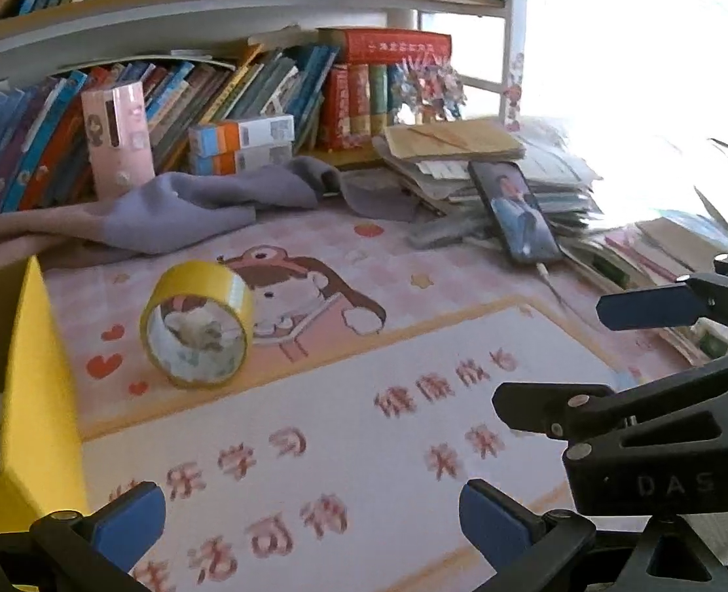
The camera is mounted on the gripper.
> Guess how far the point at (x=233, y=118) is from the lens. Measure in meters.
0.689 meters
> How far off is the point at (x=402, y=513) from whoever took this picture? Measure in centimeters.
27.3 centimeters
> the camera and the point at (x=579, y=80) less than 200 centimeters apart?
yes
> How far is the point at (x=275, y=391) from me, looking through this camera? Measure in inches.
14.1 inches
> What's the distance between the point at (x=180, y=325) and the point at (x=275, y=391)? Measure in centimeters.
11.8 centimeters
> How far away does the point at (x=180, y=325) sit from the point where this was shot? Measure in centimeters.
40.9 centimeters
